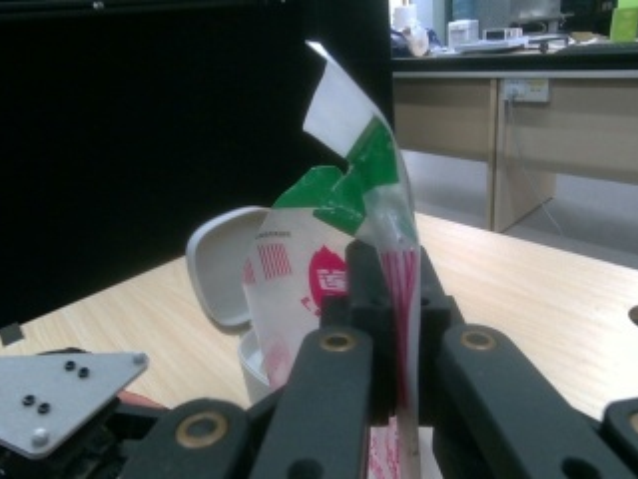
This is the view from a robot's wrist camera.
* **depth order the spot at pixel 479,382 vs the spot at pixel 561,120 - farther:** The spot at pixel 561,120
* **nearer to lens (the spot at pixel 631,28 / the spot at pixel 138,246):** The spot at pixel 138,246
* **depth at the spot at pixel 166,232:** 1.27 m
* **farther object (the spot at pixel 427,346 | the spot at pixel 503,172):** The spot at pixel 503,172
